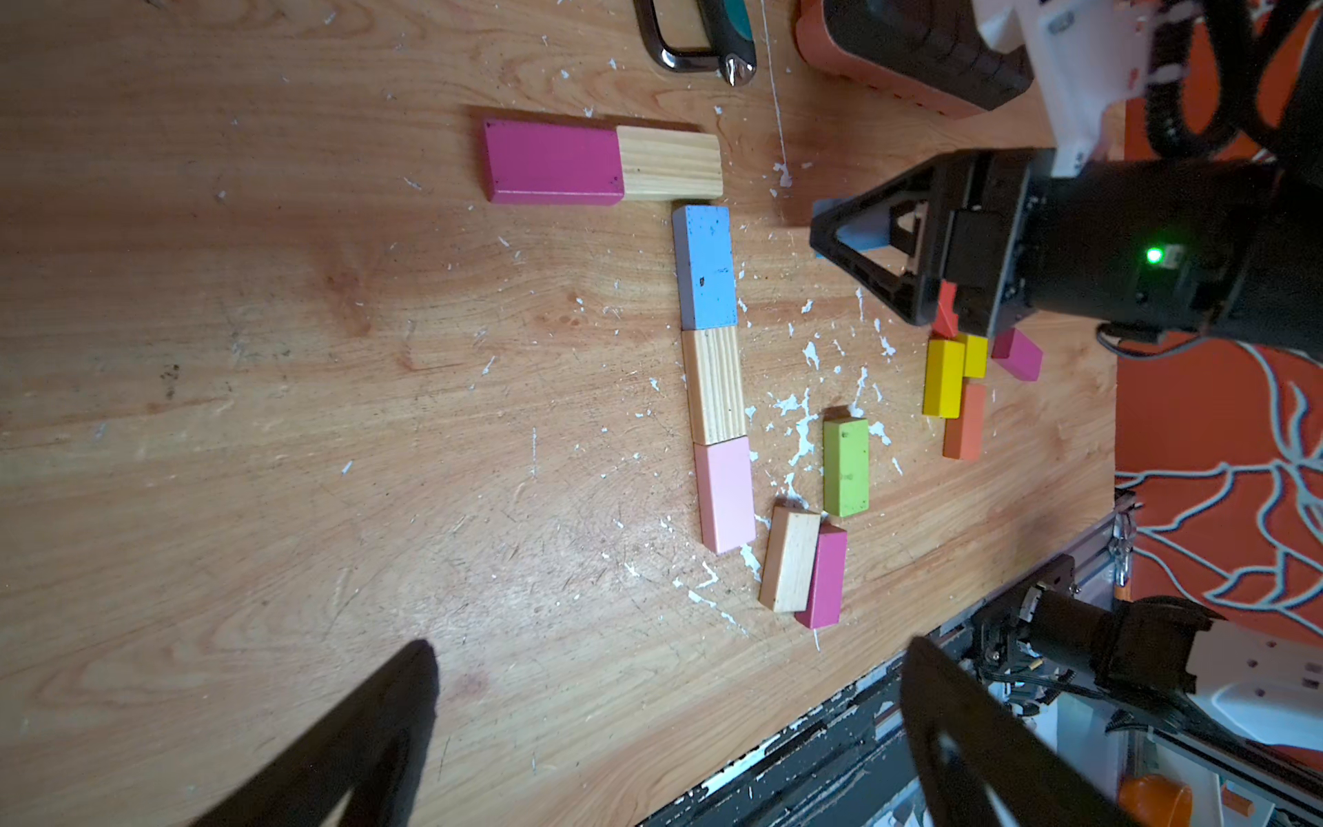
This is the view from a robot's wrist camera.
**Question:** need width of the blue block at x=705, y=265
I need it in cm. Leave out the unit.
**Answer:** 3.1

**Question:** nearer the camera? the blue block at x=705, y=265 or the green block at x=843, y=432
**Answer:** blue block

